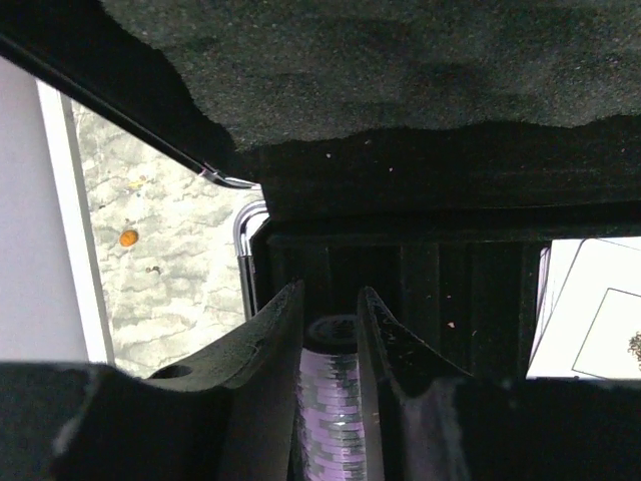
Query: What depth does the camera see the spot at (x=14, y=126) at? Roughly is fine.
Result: Around 21 centimetres.
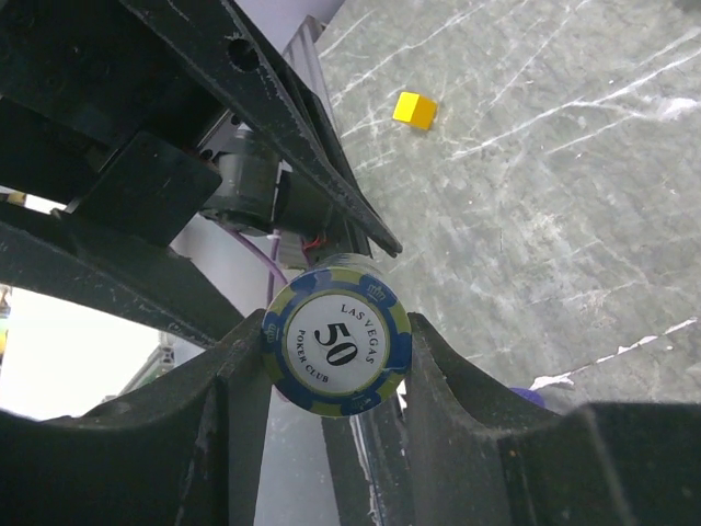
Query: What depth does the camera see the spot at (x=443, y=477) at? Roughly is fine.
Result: Around 8 centimetres.
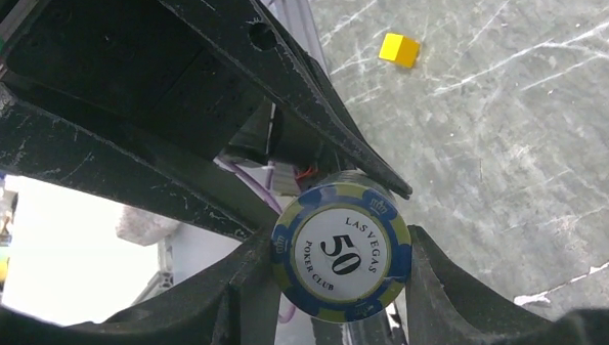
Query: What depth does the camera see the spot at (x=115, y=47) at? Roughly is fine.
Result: Around 14 centimetres.
